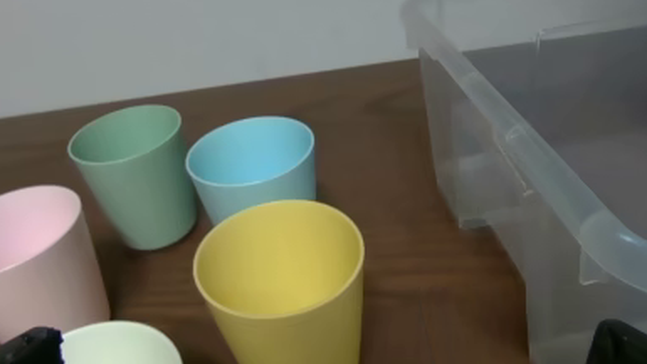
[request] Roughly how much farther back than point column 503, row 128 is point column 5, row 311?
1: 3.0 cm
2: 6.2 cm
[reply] 2
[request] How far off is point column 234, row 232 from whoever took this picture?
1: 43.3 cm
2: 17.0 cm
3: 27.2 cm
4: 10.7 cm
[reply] 3
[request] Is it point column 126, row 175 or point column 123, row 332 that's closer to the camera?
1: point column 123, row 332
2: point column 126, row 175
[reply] 1
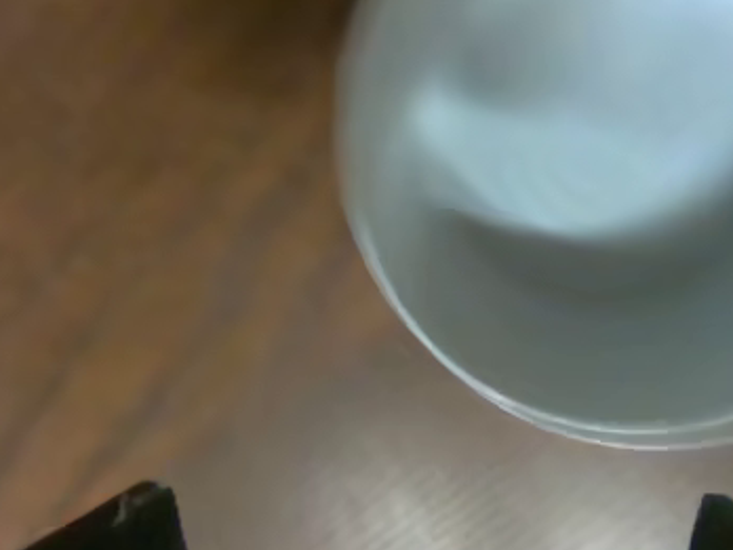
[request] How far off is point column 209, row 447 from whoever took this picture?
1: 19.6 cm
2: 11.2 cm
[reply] 1
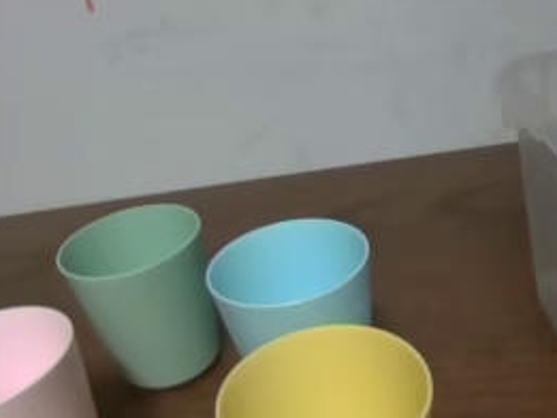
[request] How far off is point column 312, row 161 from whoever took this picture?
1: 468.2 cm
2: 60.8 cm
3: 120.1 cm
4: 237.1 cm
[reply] 2
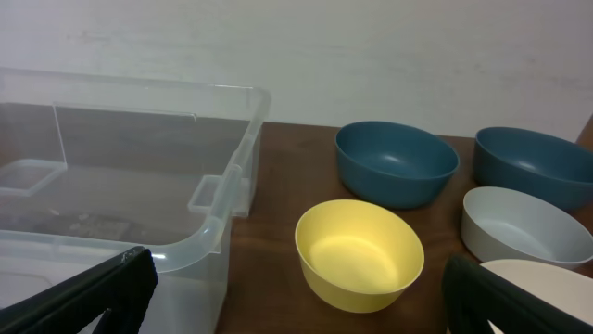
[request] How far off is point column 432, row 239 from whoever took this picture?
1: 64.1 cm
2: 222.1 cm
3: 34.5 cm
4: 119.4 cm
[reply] 3
